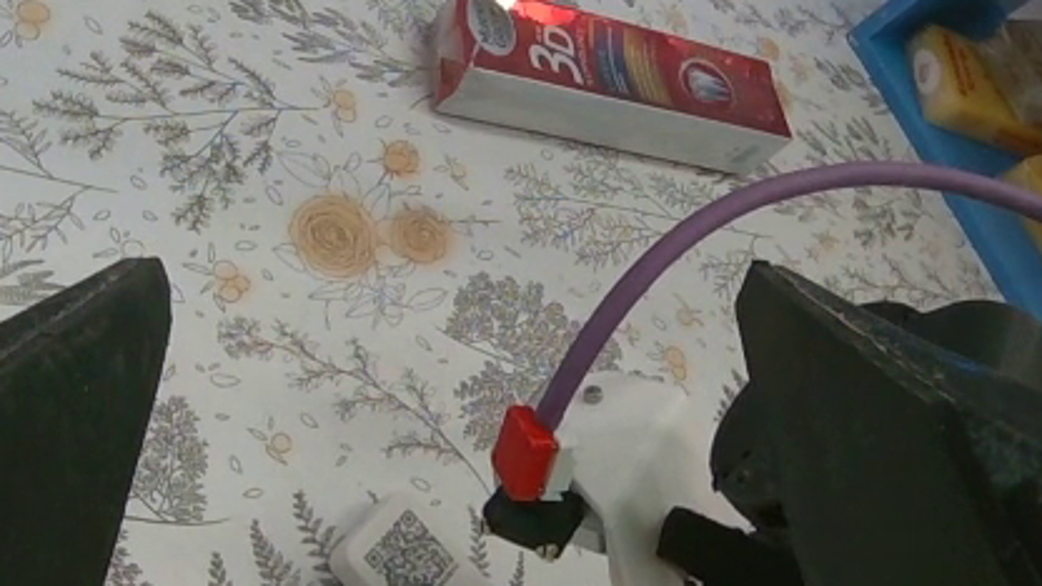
**In the real world, how wide is the red carton @ (519, 61), in mm? Leave out the unit.**
66

**camera to the red carton @ (519, 61) distance pls
Answer in mm. Leave out the unit.**
475

